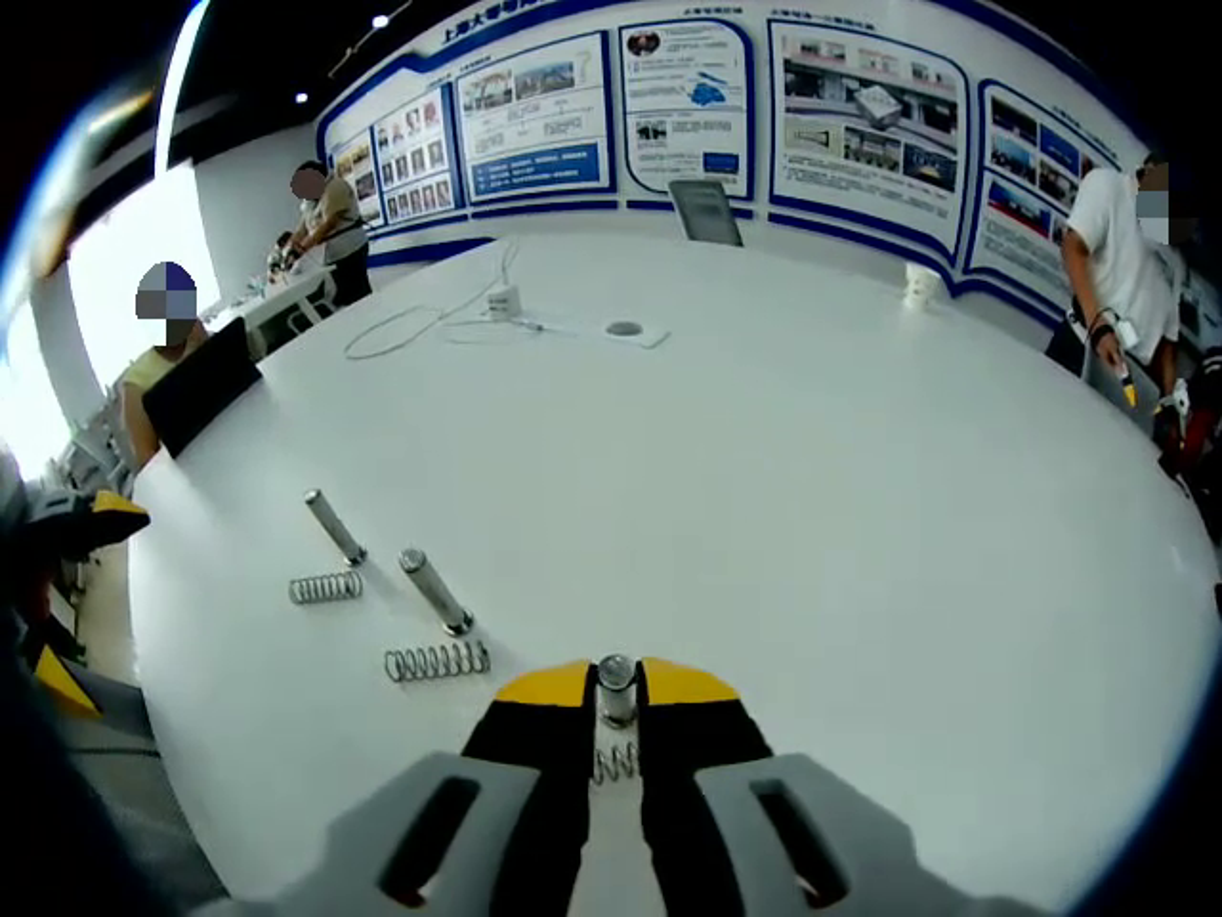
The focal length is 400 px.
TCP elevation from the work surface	1.8 inches
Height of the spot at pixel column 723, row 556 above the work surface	0.0 inches
